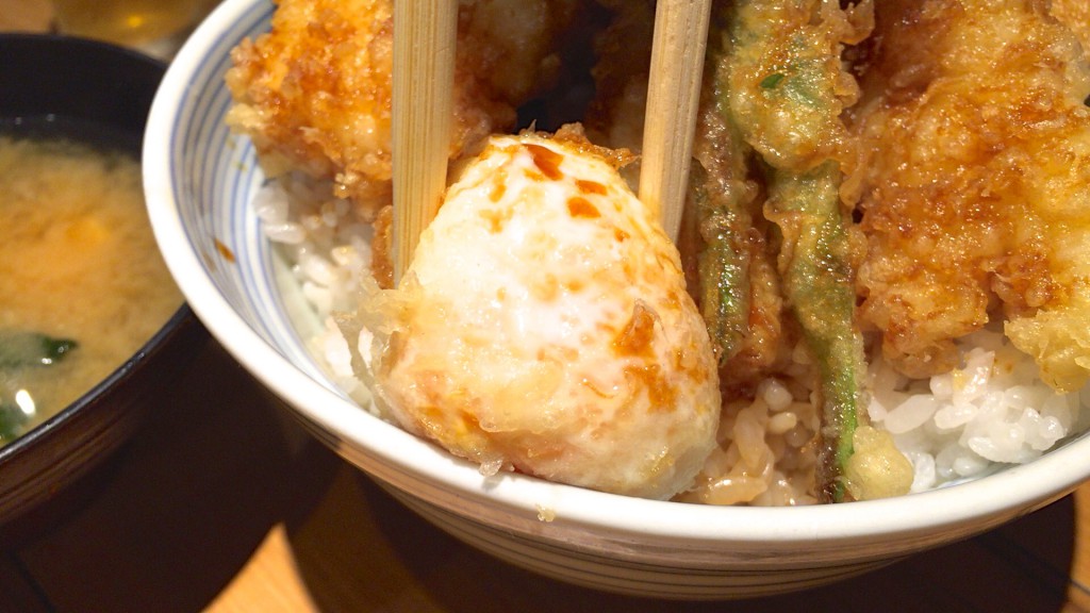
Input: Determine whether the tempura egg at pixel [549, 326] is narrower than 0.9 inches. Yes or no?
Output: no
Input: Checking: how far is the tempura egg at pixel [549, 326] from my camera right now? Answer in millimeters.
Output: 172 millimeters
